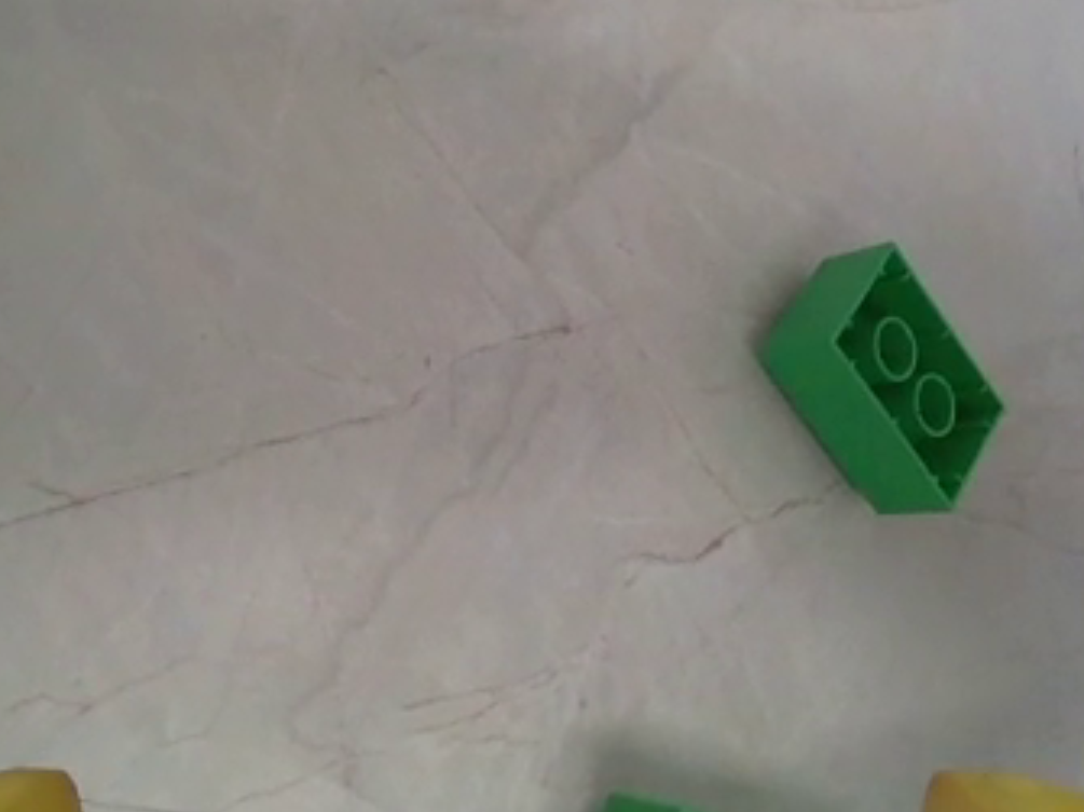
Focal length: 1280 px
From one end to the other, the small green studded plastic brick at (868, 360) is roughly 5 centimetres.
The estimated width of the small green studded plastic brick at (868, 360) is 4 centimetres.
